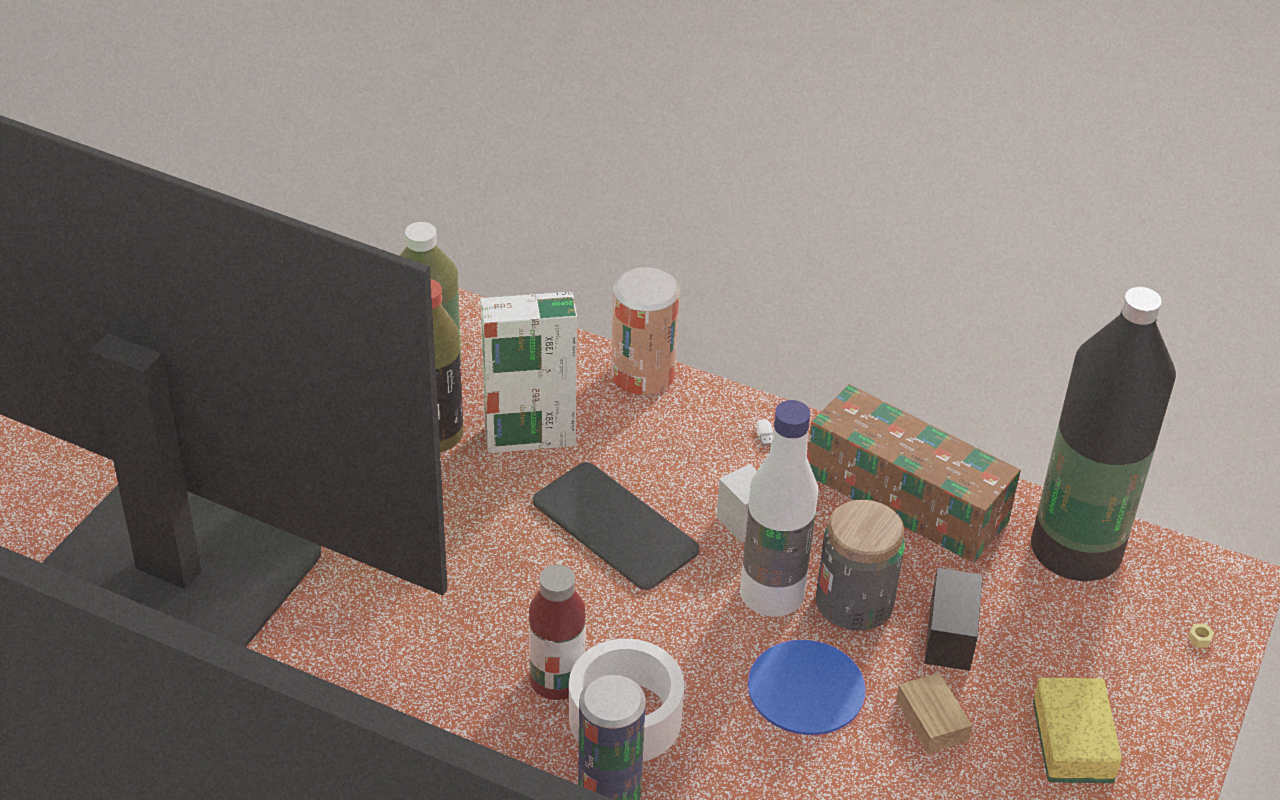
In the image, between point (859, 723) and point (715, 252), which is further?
point (715, 252)

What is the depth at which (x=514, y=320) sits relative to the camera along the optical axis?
1855 millimetres

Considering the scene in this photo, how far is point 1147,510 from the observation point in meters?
2.800

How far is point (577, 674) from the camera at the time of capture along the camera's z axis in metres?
1.710

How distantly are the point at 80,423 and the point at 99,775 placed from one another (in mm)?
492

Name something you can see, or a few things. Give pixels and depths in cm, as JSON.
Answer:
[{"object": "bottle", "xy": [780, 518], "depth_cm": 173.7}, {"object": "phone", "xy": [616, 525], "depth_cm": 189.2}]

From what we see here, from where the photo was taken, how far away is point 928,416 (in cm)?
292.6

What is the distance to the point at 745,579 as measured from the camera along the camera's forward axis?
71.62 inches

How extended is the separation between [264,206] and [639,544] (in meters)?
1.560

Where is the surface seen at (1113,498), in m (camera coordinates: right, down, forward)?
(0.426, 0.089, 1.793)

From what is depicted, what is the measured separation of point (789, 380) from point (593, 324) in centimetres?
31.7

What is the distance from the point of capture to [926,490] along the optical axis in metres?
1.864

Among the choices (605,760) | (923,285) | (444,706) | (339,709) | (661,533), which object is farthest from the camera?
(923,285)

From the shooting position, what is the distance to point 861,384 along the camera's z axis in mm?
2972

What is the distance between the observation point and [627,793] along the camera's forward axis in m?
1.636

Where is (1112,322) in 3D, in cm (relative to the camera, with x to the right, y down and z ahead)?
(40.7, -6.7, 171.5)

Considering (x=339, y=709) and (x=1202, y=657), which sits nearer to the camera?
(x=339, y=709)

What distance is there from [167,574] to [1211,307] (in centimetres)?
189.0
